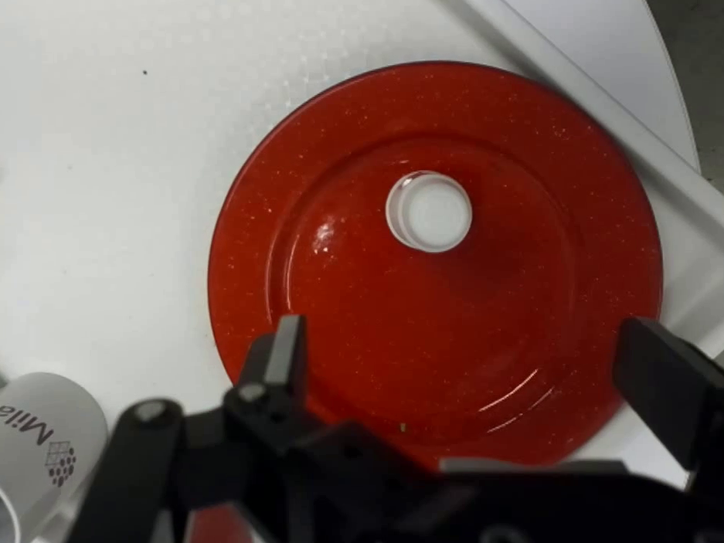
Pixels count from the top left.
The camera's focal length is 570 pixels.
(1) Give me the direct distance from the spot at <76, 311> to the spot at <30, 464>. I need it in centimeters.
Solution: 9.8
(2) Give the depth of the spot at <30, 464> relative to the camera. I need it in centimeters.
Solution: 30.6
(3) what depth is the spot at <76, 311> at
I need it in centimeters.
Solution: 36.3
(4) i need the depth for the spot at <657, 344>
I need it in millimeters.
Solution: 143
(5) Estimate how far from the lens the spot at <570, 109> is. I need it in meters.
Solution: 0.299
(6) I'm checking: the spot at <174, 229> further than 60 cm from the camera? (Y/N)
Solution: N
